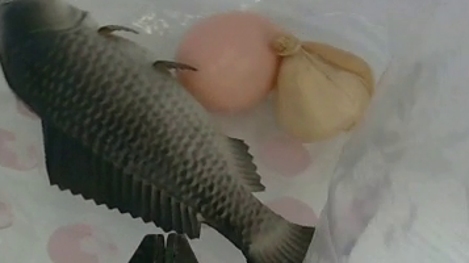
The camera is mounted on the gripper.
<question>Ignore everything else; how wide is the pink ball? Roughly is fine.</question>
<answer>About 2in.</answer>
<question>Say the depth of the pink ball. Roughly is fine.</question>
<answer>About 9in.</answer>
